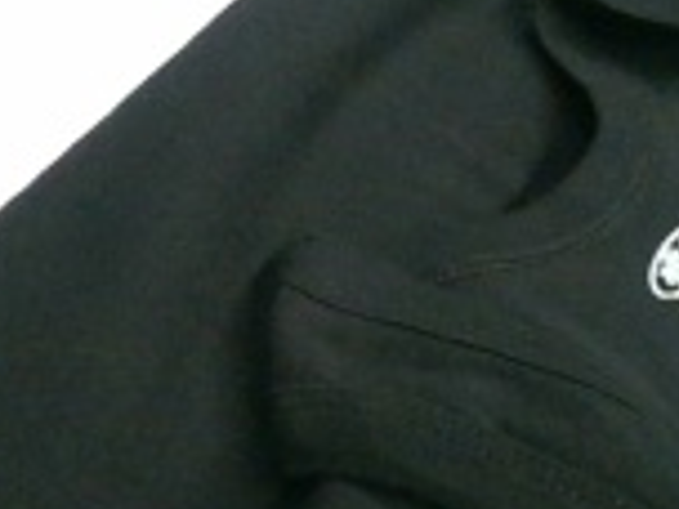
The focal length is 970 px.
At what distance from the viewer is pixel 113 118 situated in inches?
8.67

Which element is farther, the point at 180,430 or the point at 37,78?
the point at 37,78

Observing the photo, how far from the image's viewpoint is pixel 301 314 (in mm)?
191

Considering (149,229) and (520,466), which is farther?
(149,229)

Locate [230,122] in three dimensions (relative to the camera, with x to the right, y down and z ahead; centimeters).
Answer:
(-2.6, -3.0, 22.7)

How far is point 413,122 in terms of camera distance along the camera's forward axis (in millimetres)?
244

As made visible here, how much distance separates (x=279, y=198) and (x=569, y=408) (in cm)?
7.9

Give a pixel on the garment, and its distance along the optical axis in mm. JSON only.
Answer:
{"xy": [457, 435], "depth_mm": 179}

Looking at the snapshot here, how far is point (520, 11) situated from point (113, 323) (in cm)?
14.8

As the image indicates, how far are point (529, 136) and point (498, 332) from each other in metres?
0.076

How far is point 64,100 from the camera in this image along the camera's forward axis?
0.729ft

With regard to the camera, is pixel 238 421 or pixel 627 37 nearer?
pixel 238 421

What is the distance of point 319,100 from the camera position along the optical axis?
0.780ft

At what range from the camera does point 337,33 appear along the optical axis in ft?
0.822

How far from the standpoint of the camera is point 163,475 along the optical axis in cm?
18.1

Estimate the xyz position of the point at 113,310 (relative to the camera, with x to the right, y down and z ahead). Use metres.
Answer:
(-0.046, 0.011, 0.194)

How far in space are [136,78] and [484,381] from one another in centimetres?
11.1

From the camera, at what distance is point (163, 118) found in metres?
0.223
